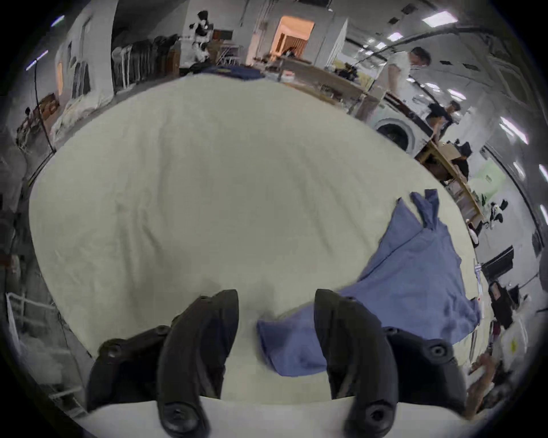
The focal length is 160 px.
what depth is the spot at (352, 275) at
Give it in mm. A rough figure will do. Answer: 183
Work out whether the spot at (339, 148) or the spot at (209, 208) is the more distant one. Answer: spot at (339, 148)
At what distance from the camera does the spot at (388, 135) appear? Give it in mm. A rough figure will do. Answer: 1061
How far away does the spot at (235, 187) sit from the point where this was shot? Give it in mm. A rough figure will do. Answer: 205
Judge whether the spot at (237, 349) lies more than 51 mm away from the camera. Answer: yes
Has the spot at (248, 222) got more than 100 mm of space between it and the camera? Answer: yes
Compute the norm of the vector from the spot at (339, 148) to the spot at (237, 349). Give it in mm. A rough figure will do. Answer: 431
